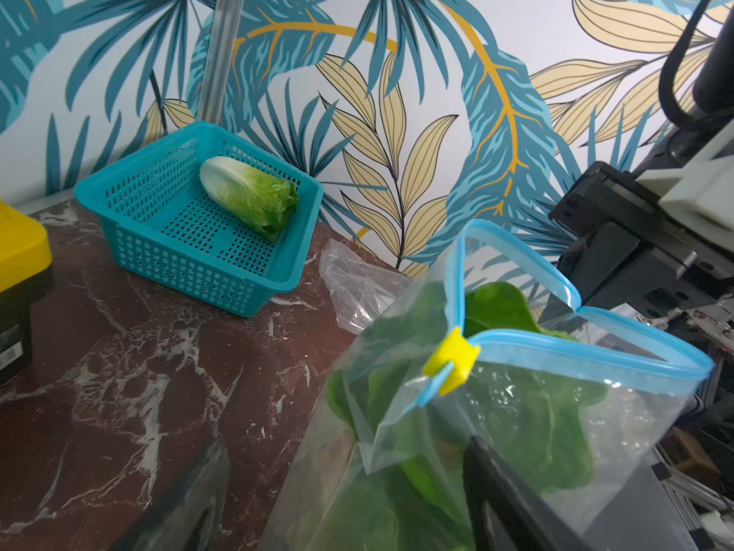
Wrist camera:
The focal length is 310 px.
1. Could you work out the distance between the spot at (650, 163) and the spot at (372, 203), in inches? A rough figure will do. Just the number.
23
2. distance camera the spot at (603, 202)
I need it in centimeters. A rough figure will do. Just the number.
20
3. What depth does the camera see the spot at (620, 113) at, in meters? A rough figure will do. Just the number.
0.61
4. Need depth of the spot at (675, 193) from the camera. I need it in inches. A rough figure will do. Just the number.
6
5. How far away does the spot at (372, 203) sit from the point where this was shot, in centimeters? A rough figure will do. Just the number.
76
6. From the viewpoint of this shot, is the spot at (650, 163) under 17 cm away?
no
